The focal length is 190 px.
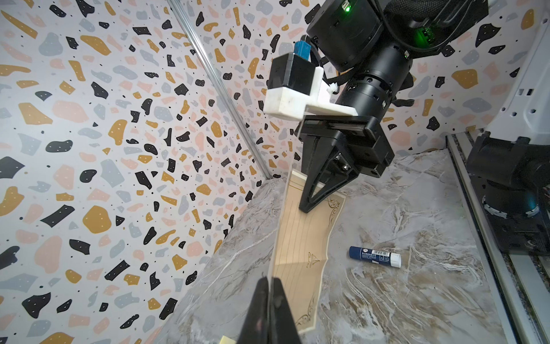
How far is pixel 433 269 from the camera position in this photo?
0.359 meters

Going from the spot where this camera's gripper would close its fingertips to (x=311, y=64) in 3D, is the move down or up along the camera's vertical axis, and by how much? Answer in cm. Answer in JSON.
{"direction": "up", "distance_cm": 14.2}

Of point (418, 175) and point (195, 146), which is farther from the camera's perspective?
point (195, 146)

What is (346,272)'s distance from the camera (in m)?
0.431

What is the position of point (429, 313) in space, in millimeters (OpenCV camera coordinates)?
(261, 202, 315)

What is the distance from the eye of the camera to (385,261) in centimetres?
39.2

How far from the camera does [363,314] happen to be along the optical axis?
0.355 meters

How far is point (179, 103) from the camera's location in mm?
715

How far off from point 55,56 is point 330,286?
0.842 metres

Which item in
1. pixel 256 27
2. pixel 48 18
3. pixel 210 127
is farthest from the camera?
pixel 210 127

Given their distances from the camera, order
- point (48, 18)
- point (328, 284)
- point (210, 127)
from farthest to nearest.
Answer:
1. point (210, 127)
2. point (48, 18)
3. point (328, 284)

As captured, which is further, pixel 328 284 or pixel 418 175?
pixel 418 175

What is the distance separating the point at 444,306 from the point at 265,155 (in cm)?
81.2

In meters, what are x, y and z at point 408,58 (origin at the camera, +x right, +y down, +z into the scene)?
(0.153, -0.128, 0.215)

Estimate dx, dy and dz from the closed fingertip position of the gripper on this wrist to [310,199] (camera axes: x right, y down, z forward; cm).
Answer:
(4.4, -3.2, 11.9)

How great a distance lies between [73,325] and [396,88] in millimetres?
763

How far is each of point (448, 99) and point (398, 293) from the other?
1.837 feet

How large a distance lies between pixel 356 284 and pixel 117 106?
30.29 inches

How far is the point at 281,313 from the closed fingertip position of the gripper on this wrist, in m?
0.026

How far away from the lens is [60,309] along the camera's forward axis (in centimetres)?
43.2

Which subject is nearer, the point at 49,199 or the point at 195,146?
the point at 49,199

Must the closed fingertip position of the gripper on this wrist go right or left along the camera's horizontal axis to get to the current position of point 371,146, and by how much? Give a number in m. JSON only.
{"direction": "right", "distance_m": 0.099}

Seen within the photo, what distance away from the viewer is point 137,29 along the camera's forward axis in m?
0.634

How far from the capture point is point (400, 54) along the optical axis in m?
0.210

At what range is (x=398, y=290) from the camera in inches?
14.15

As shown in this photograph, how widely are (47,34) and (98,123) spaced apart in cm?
21.2

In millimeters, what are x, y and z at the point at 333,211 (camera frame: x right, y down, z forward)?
(80, 36, 247)
